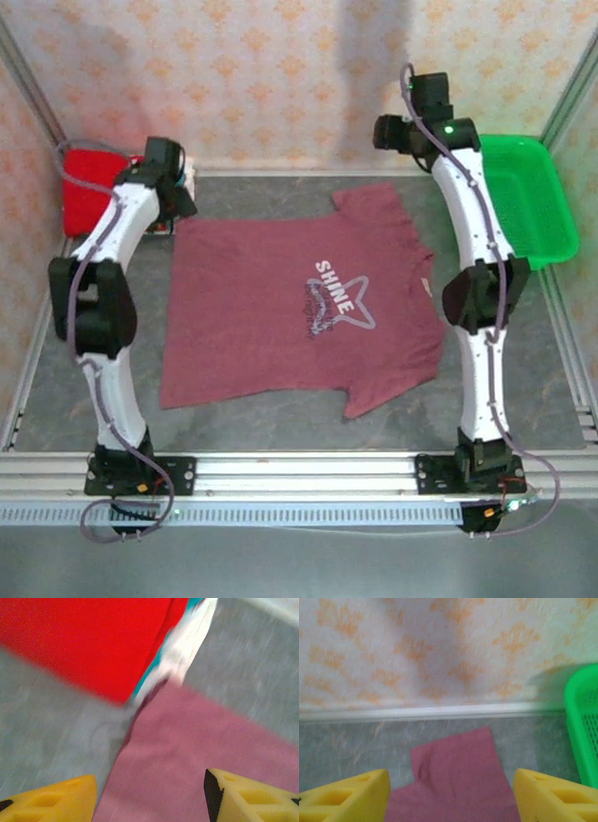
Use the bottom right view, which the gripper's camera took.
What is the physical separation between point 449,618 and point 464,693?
174mm

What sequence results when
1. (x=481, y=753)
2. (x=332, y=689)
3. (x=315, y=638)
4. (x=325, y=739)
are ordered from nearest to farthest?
1. (x=315, y=638)
2. (x=481, y=753)
3. (x=332, y=689)
4. (x=325, y=739)

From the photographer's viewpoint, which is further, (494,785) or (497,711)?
(497,711)

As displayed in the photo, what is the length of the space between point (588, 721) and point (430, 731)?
0.299m

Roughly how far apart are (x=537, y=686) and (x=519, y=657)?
9.8 centimetres

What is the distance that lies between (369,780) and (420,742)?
0.979 ft

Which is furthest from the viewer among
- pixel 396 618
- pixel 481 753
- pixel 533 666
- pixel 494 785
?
pixel 481 753

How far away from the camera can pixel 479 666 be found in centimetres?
29.1

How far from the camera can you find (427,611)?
0.206 metres

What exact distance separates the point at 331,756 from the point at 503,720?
371 mm

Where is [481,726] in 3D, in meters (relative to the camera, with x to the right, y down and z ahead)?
(0.066, 0.032, 0.365)

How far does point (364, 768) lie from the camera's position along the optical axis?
370 millimetres

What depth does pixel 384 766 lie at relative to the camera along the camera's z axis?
36.5 centimetres

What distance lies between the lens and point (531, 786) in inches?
2.92

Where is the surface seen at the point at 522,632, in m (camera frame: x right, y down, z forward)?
(0.094, -0.097, 0.228)

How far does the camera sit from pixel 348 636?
0.242 metres

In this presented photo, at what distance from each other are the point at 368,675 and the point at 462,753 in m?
0.222

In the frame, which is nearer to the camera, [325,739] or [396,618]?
[396,618]

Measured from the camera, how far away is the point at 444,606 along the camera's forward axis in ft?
0.653

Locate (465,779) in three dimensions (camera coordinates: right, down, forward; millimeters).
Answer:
(31, 126, 329)

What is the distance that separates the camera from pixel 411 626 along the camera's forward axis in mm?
225

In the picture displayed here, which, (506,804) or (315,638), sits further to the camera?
(506,804)

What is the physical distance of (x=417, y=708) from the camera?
40.9 centimetres
